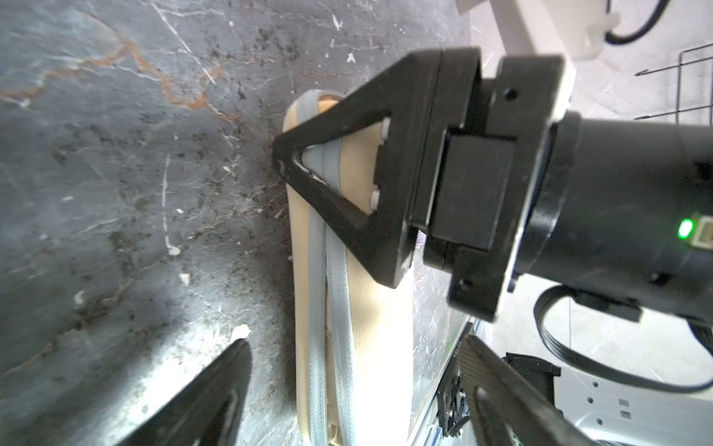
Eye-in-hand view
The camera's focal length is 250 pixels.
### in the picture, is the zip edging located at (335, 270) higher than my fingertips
Yes

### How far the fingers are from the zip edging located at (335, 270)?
Around 1.3 in

